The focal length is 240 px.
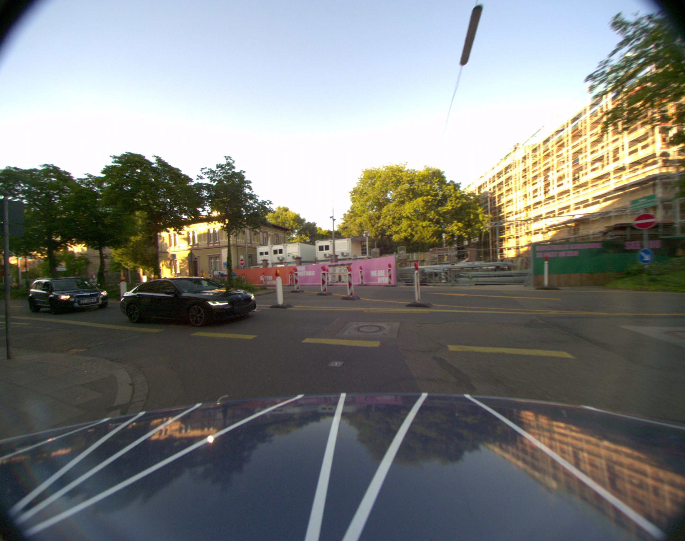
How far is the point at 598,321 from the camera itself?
570cm

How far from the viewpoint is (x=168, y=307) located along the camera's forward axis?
707 cm

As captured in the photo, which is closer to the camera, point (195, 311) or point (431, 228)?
point (195, 311)

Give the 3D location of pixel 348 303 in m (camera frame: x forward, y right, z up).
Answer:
(10.56, 0.19, -1.32)

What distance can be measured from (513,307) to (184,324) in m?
10.2

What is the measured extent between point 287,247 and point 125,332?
28246 millimetres

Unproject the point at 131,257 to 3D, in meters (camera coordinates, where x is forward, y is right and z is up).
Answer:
(39.87, -35.18, 2.64)

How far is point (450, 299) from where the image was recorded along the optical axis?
32.2 ft

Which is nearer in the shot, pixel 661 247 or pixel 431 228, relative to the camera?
pixel 661 247

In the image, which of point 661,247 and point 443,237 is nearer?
point 661,247

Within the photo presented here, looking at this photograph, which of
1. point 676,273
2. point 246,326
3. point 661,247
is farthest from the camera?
point 661,247

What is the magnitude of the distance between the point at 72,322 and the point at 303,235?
57.6 meters

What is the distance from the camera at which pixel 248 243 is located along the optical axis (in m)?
39.3

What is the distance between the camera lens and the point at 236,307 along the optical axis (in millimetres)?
7165

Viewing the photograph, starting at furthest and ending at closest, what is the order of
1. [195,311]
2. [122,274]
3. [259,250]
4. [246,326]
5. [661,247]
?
[122,274] → [259,250] → [661,247] → [246,326] → [195,311]

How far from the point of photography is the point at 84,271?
1937 inches

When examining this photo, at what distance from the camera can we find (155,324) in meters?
8.24

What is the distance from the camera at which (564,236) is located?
32.8 m

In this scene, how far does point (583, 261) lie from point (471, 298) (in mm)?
6318

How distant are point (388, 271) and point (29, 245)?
105 ft

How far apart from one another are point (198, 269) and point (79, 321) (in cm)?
3321

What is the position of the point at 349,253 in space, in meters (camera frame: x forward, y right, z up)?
(32.04, 0.78, 2.67)

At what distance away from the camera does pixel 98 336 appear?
6.96 m
